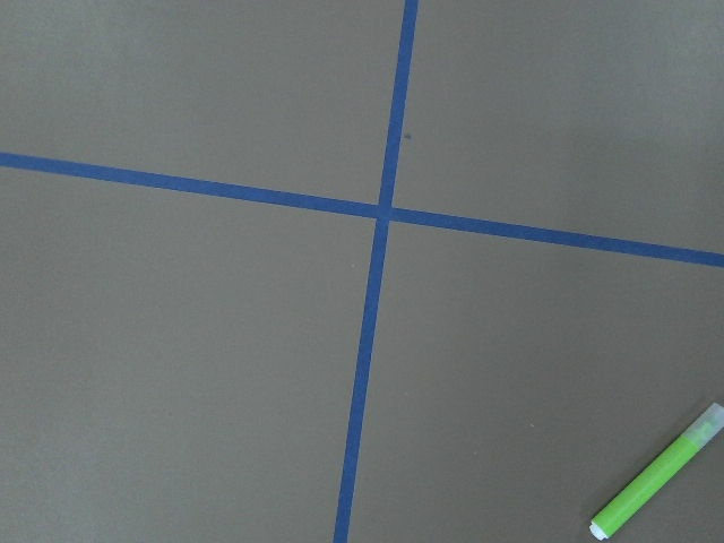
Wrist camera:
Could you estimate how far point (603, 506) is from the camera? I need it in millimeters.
approx. 399 mm
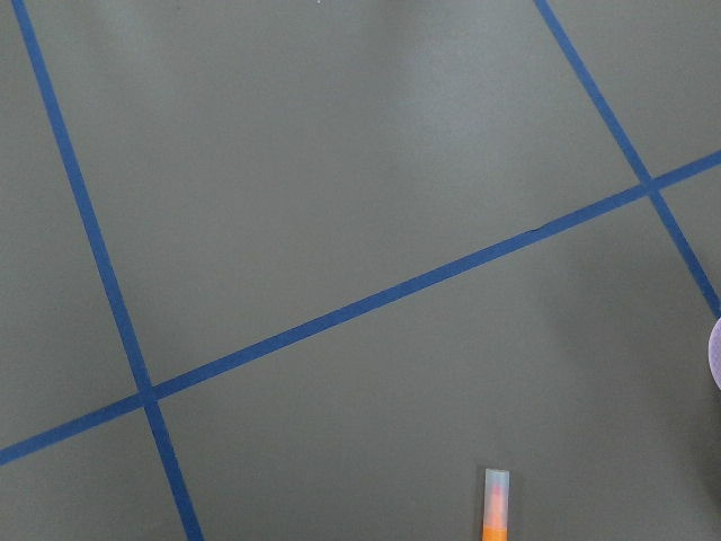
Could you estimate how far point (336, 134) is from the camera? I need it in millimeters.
approx. 407 mm
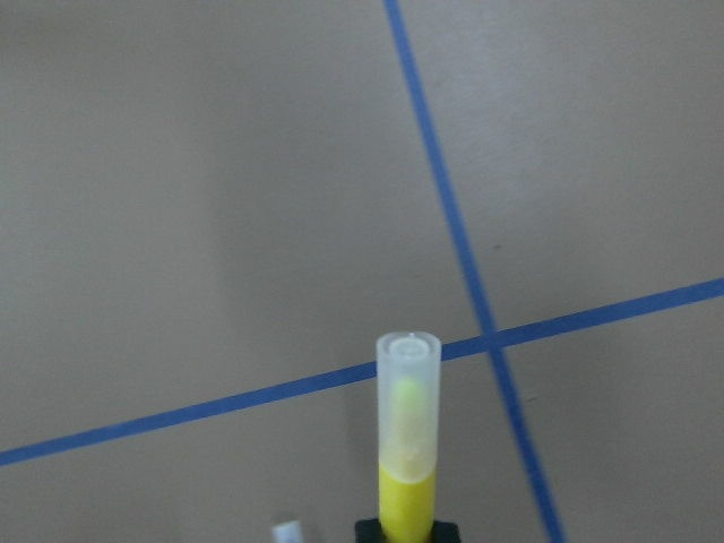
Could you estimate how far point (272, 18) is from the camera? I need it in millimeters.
approx. 405 mm
